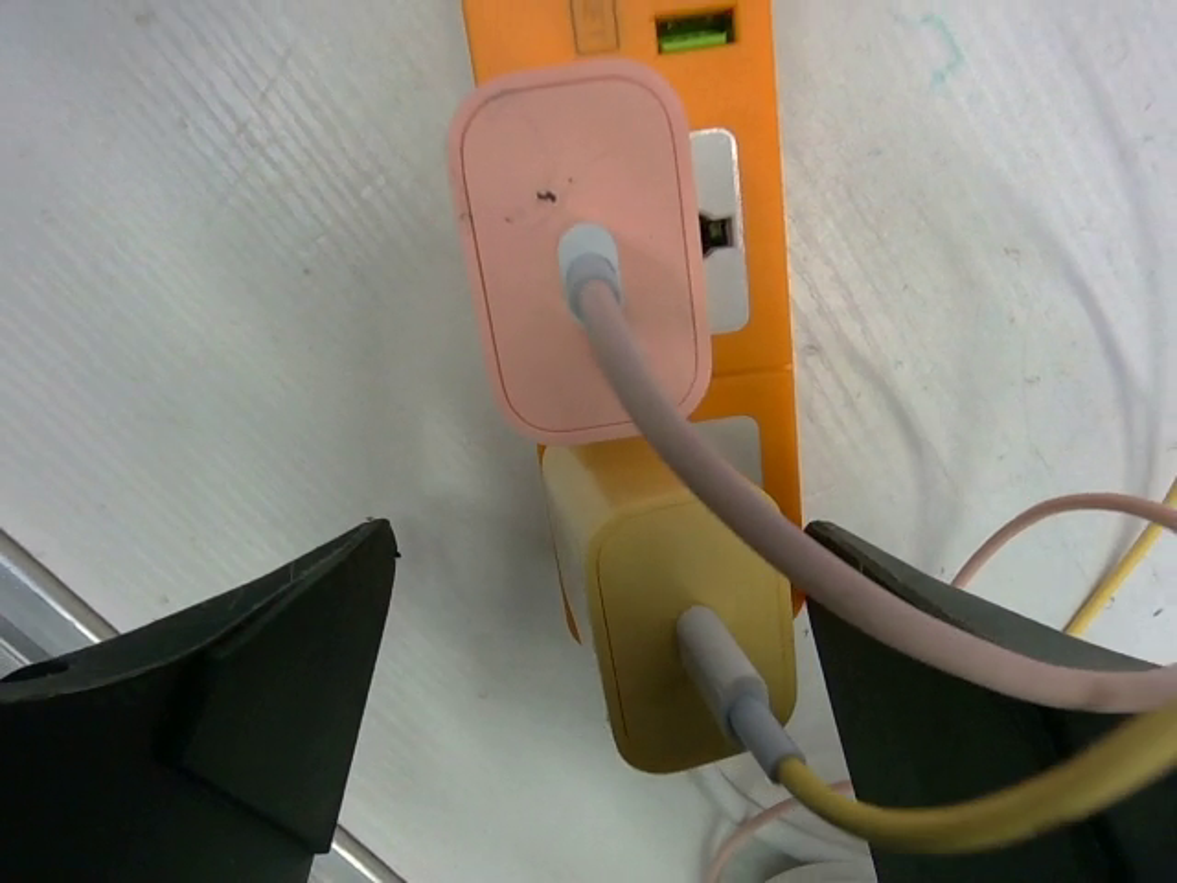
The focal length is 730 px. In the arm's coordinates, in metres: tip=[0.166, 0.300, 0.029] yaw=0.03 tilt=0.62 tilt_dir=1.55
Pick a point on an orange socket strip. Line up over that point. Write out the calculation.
Orange socket strip: at (725, 81)
Spot straight below the gripper: (596, 540)
Error right in the picture ~ 0.021 m
Error up in the picture ~ 0.083 m
Picture right, in the arm's axes = (cos(yaw), sin(yaw)) = (cos(0.03), sin(0.03)) = (1.000, 0.030)
Picture up, in the arm's axes = (-sin(yaw), cos(yaw)) = (-0.030, 1.000)
Move = error right * picture right + error up * picture up = 0.021 * (1.000, 0.030) + 0.083 * (-0.030, 1.000) = (0.019, 0.084) m
Goal = tip + move = (0.166, 0.300) + (0.019, 0.084) = (0.185, 0.384) m
Length of the move = sqrt(0.019**2 + 0.084**2) = 0.086 m
Lined up to begin with (within 0.02 m)? 0.086 >= 0.02, so no
